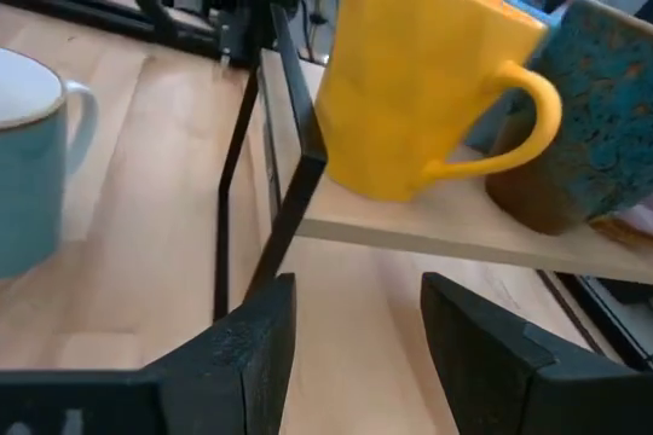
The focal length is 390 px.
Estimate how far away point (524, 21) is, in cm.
14.7
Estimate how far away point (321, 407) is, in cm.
27.0
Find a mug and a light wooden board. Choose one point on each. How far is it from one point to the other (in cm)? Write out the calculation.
Mug: pixel (7, 158), depth ≈ 20.8 cm
Light wooden board: pixel (451, 224), depth ≈ 21.4 cm
Difference in the image plane ≈ 24.1 cm
Depth difference = 21.4 - 20.8 = 0.6 cm
Distance = √(difference in the image plane² + depth difference²) = √(24.1² + 0.6²) = 24.1 cm
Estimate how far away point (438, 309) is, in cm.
9.3
